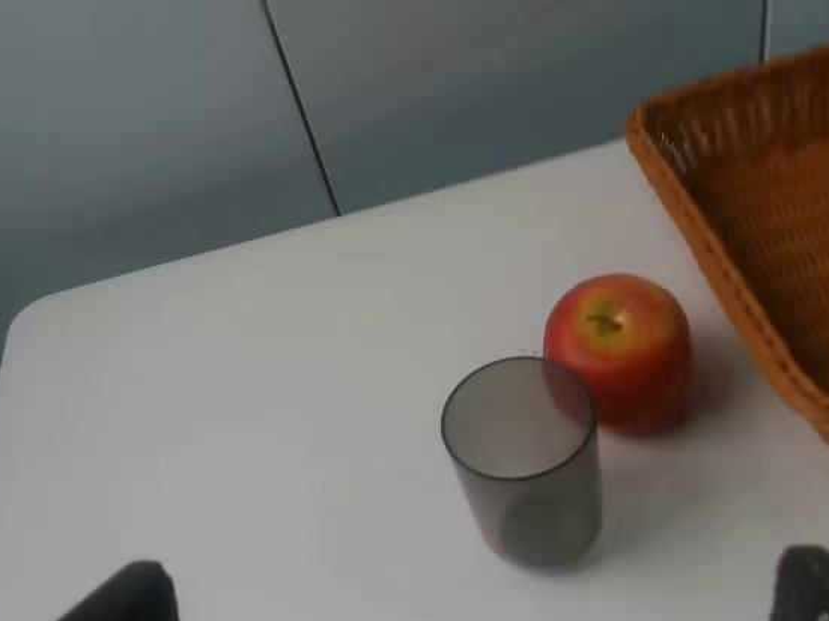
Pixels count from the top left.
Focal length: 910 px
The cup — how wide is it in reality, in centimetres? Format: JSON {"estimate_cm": 6.3}
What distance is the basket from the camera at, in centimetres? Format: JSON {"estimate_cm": 58.7}
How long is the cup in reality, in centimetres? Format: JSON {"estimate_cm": 10.6}
